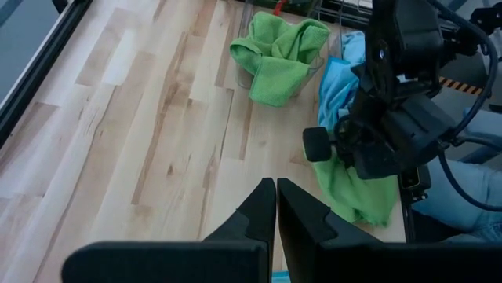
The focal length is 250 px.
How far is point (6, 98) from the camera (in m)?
0.442
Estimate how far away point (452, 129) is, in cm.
26.0
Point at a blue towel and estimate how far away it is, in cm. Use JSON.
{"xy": [340, 81], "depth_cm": 47.2}
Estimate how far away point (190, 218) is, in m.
0.421
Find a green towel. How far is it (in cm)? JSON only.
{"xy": [361, 199], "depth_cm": 44.7}
